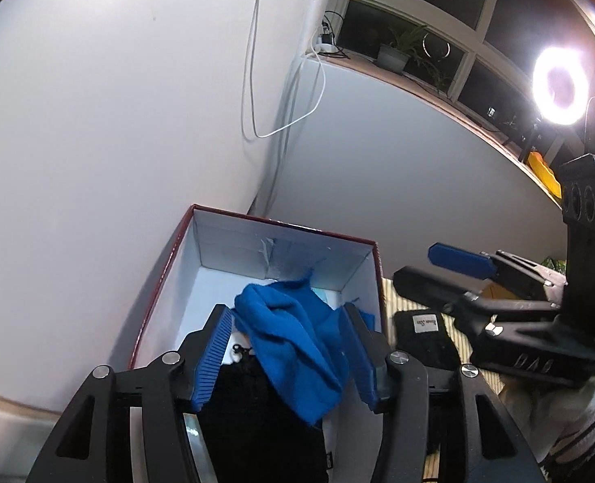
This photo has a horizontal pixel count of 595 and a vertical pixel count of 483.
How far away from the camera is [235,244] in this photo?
0.849 feet

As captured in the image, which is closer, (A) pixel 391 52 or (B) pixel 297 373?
(B) pixel 297 373

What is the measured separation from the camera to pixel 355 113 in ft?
1.65

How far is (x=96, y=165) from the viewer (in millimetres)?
82

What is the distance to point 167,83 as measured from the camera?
0.11 meters

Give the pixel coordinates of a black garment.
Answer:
[261, 433]

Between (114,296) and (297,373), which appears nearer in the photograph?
(114,296)

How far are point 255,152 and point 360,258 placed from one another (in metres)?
0.27

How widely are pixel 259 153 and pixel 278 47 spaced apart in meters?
0.20

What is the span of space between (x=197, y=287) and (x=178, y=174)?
14.9cm

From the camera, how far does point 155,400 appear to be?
5.0 cm

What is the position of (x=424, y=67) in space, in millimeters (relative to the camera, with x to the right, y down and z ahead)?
(593, -799, 829)

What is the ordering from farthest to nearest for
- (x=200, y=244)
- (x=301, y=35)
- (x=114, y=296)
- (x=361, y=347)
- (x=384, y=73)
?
(x=384, y=73)
(x=301, y=35)
(x=200, y=244)
(x=114, y=296)
(x=361, y=347)

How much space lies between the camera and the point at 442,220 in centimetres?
65.1

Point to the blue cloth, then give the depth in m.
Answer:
[293, 348], 0.170 m

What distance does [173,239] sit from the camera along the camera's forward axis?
0.653 ft

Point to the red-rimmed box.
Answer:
(290, 229)

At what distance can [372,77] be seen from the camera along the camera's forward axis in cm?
44.0

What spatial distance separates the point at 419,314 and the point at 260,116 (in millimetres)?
366

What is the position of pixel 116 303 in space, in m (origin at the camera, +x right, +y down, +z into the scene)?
(-0.117, 0.040, 0.127)
